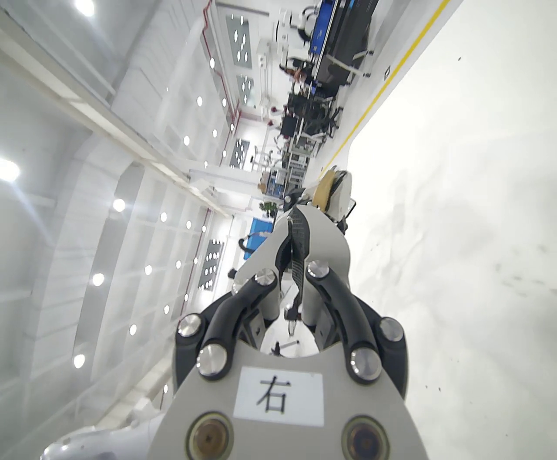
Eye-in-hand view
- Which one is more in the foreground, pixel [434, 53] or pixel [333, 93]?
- Pixel [434, 53].
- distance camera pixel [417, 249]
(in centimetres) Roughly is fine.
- 28 centimetres.
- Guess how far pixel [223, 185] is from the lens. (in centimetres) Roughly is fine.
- 459 centimetres.
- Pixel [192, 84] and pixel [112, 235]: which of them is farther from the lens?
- Pixel [192, 84].
